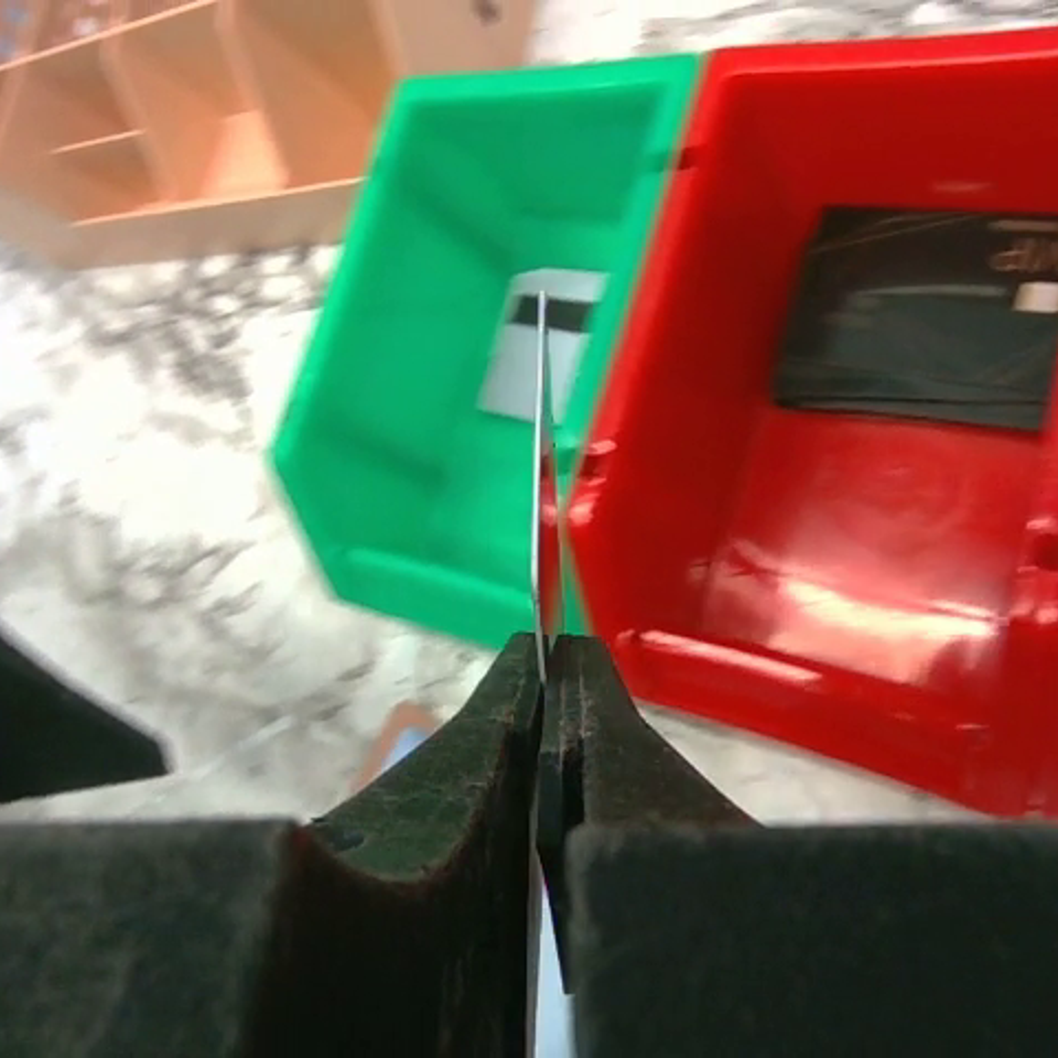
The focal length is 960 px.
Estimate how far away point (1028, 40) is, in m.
0.219
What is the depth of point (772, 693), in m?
0.248
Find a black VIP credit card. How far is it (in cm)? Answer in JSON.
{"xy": [933, 296], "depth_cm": 28.5}
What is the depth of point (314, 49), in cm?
39.1
